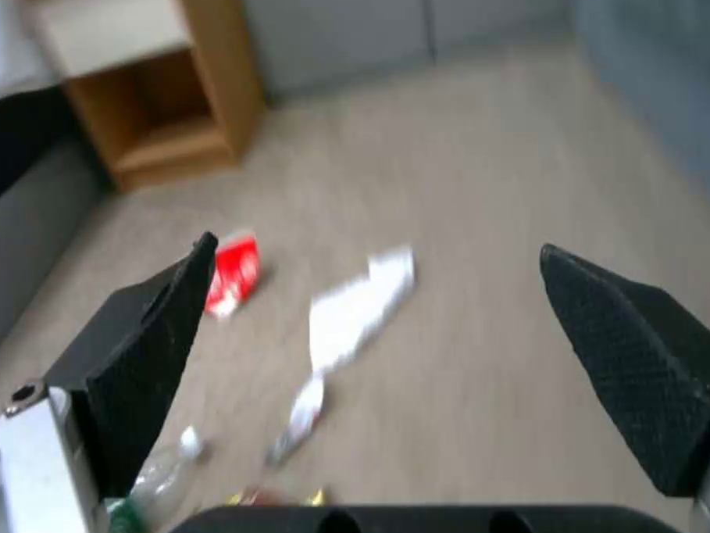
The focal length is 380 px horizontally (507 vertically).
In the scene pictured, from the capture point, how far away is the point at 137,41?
2.893ft

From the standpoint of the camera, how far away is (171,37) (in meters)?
0.87

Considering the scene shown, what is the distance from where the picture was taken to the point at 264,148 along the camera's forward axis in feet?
3.38

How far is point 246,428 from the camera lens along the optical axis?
501 millimetres

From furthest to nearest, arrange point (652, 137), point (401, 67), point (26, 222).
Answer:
1. point (401, 67)
2. point (26, 222)
3. point (652, 137)

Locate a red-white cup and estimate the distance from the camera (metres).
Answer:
(233, 273), 0.665 metres

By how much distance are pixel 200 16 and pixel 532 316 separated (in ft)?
2.71

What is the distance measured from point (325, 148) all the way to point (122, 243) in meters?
0.50

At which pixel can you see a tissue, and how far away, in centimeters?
[359, 306], 59.4 centimeters

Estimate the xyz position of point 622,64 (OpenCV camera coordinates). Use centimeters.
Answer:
(53.0, -30.1, 75.1)

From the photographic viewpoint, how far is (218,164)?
1015 mm

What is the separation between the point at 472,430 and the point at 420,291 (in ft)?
0.65

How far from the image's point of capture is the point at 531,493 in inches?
15.86

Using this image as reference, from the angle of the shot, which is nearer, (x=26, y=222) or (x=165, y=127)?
(x=26, y=222)

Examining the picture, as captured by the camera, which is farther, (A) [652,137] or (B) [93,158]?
(B) [93,158]

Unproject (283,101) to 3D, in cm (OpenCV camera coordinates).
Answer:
(-23.0, -39.9, 121.8)

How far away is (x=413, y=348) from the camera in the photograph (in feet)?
1.78

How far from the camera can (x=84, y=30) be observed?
88.1 centimetres

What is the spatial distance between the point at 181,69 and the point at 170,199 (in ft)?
1.34
